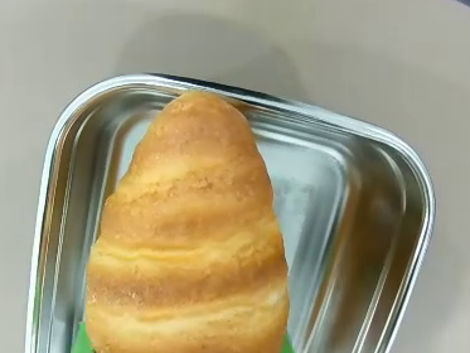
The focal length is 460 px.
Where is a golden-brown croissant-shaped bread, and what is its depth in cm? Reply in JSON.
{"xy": [188, 304], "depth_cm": 11.2}
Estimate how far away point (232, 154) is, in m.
0.116
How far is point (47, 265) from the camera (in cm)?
15.1
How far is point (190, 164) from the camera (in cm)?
11.5
